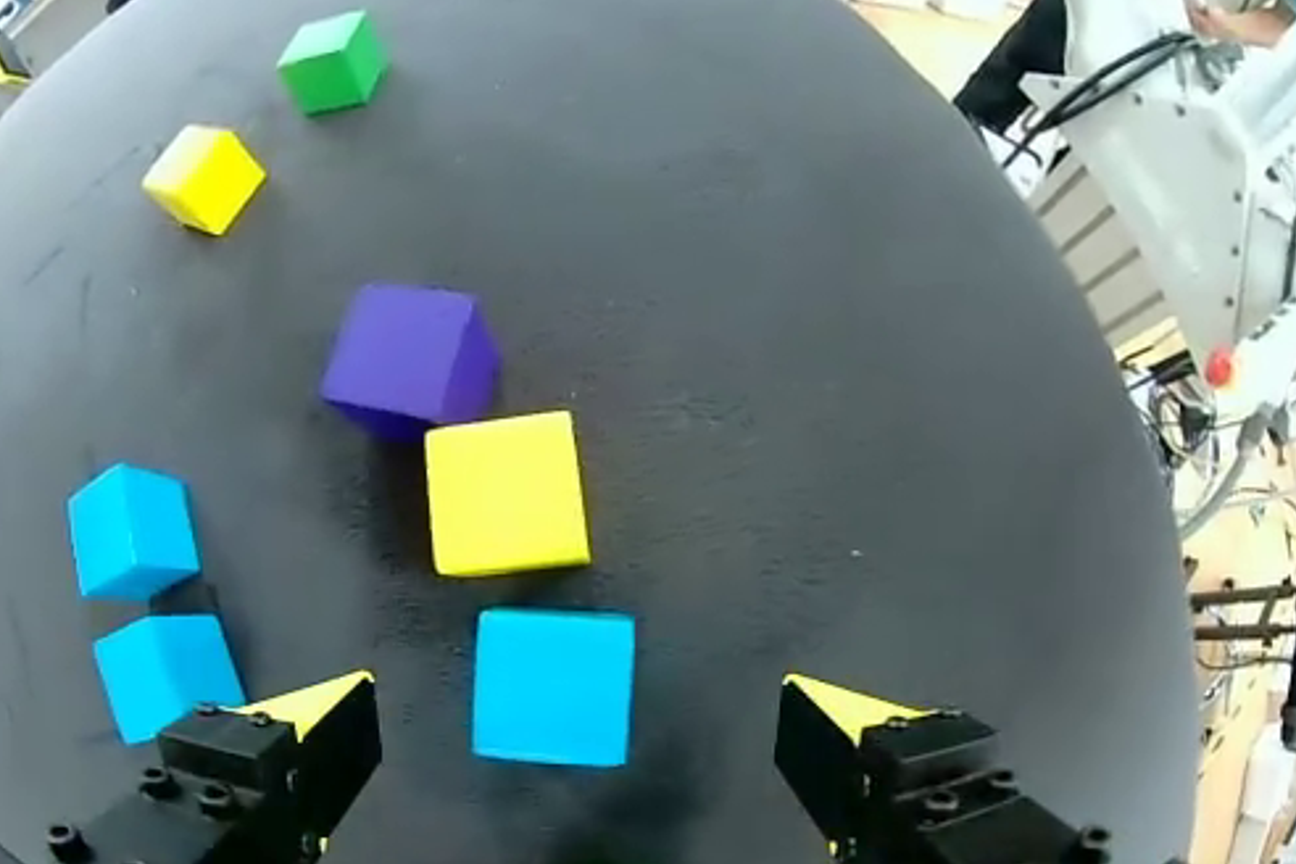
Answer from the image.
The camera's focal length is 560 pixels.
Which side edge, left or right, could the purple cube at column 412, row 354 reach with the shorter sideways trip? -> left
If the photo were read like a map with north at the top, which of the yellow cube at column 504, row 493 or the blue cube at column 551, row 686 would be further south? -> the blue cube
